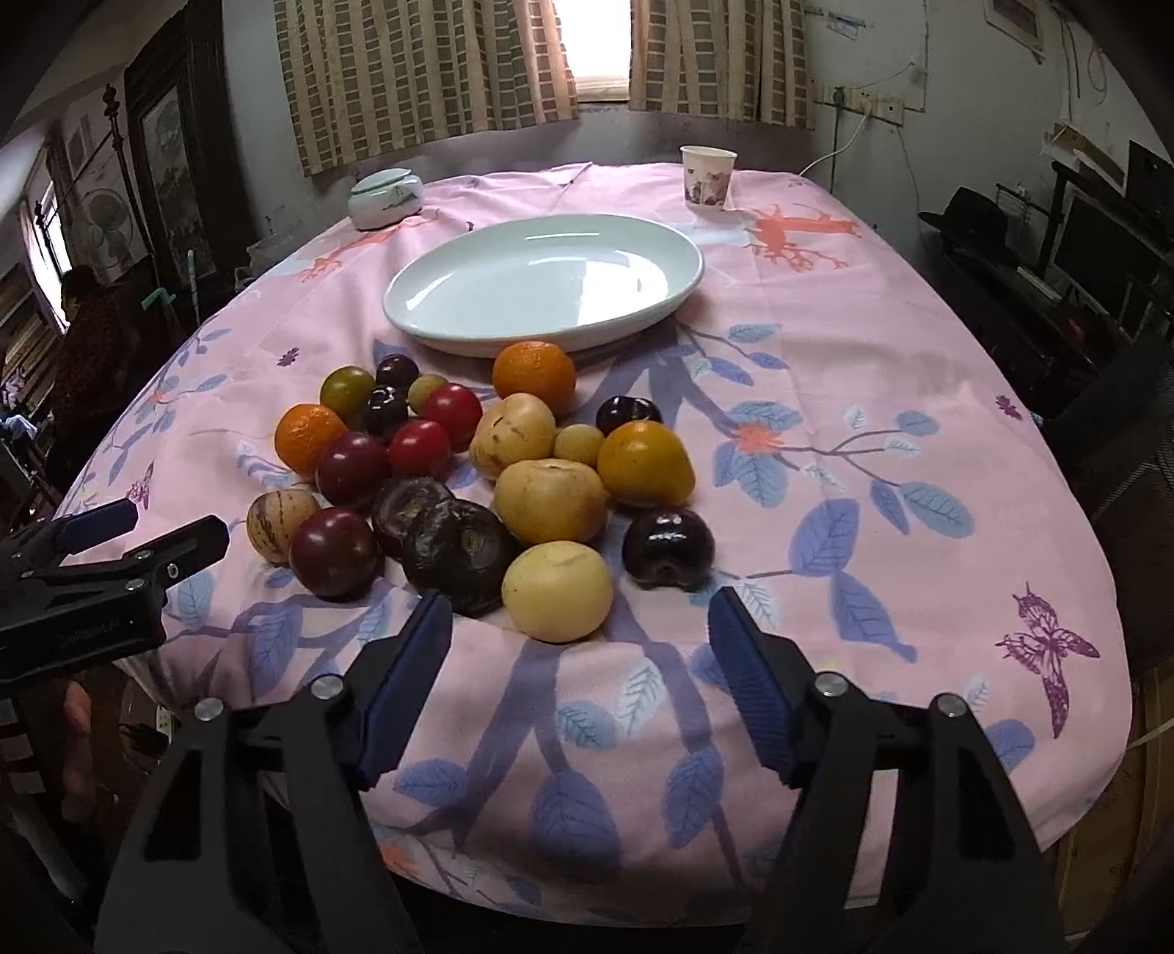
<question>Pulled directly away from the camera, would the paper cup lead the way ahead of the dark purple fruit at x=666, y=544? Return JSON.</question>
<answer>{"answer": "yes"}</answer>
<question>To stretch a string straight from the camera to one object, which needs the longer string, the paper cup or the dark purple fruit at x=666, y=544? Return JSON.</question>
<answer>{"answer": "the paper cup"}</answer>
